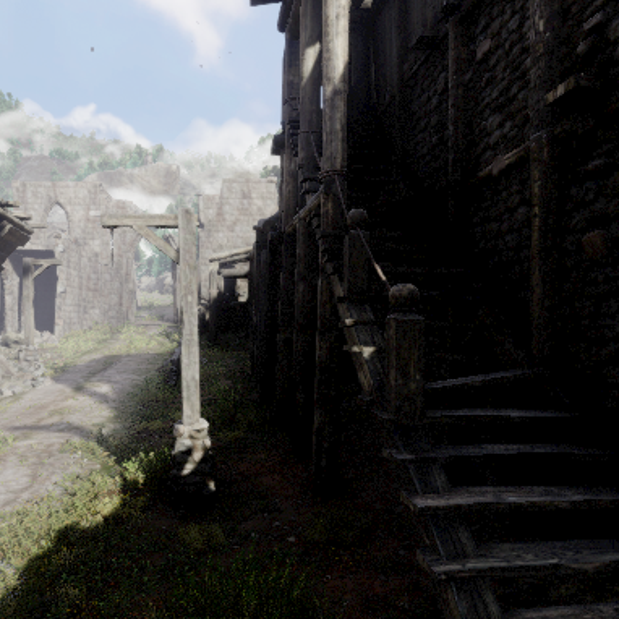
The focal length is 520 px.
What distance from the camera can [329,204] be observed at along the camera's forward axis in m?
8.56

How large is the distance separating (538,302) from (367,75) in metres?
9.42

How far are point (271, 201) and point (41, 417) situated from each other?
28.7m

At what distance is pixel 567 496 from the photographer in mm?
4741

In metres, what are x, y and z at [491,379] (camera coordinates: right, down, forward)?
(2.02, 0.79, 5.99)

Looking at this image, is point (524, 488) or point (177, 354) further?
point (177, 354)

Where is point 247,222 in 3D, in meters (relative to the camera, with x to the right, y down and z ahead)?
(-4.82, -6.58, 39.23)

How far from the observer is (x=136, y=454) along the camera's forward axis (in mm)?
10393

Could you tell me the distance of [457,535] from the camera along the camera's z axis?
441cm

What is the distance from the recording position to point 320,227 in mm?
9070

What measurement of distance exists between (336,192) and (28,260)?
16.6 m

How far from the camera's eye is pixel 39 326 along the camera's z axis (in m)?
35.8

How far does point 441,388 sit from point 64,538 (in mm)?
5447

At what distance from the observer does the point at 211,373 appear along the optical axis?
19.8 meters

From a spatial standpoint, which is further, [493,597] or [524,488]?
[524,488]

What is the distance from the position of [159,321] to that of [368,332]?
35070 millimetres

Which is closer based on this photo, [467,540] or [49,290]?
[467,540]

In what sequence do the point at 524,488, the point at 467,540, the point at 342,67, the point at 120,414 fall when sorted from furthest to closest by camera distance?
the point at 120,414
the point at 342,67
the point at 524,488
the point at 467,540

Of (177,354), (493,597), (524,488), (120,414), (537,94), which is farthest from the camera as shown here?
(177,354)

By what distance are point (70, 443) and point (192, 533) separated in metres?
4.96

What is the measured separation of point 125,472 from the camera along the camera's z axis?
29.6ft

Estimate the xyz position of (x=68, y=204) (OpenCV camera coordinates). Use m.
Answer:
(-17.43, -7.56, 36.31)

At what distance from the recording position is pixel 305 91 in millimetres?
10943
